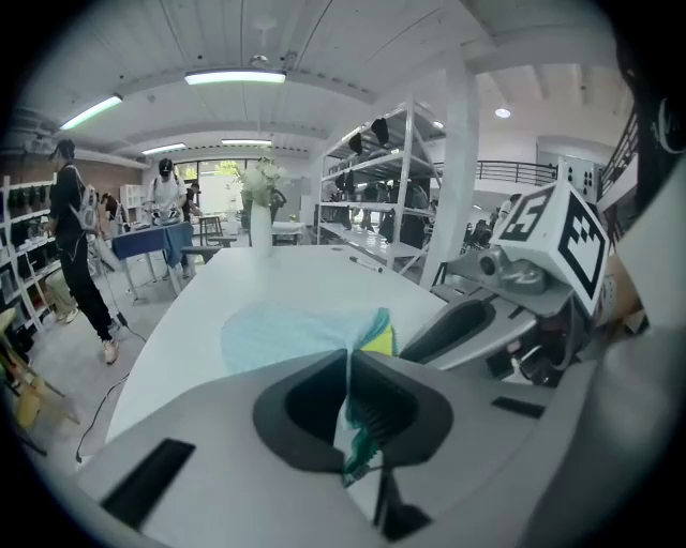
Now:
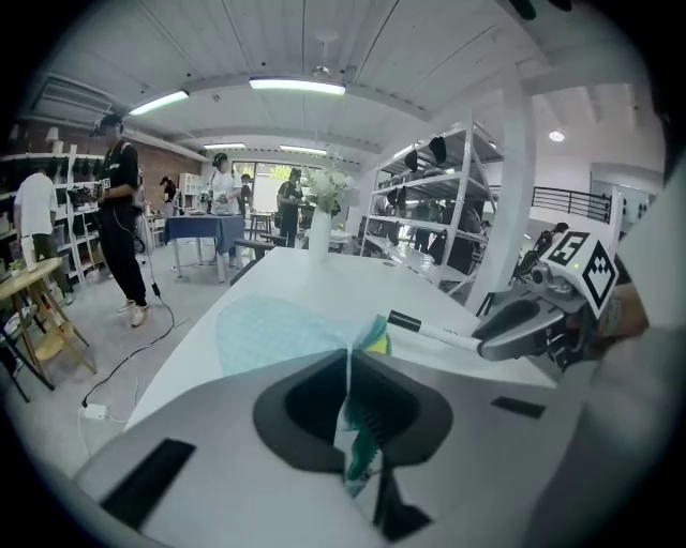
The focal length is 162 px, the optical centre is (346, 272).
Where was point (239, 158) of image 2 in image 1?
[180, 160]
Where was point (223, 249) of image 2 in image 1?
[174, 261]
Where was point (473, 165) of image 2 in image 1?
[415, 144]
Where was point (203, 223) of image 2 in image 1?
[150, 236]
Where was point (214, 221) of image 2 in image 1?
[161, 232]
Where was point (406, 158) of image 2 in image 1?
[350, 142]
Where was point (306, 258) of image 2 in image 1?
[252, 256]
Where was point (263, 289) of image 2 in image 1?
[208, 293]
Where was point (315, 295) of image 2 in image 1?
[258, 290]
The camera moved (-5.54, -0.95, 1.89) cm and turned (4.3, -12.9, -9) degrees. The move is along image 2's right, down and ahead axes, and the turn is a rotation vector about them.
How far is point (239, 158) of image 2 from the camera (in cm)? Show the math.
Same point in image 1: (180, 160)
Lens distortion: too large to triangulate
Estimated depth ≈ 397.1 cm
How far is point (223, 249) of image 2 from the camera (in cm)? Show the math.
Same point in image 1: (174, 261)
Lens distortion: too large to triangulate
Estimated depth ≈ 155.2 cm
